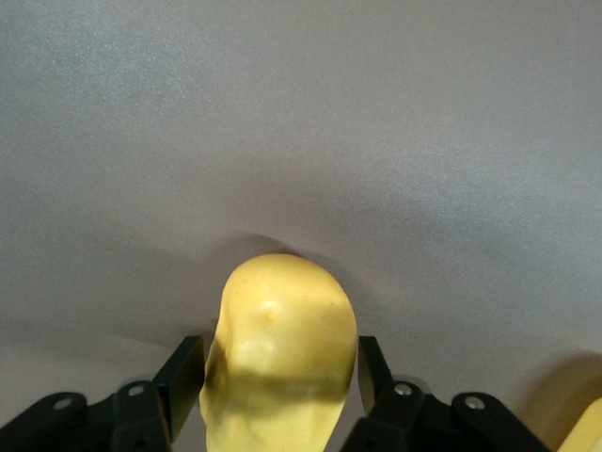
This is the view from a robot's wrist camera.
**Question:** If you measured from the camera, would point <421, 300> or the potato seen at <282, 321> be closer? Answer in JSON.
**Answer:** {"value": "potato seen at <282, 321>"}

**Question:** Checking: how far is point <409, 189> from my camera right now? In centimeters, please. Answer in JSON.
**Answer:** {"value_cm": 16.2}

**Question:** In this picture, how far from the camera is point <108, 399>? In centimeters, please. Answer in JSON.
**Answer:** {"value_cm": 11.5}

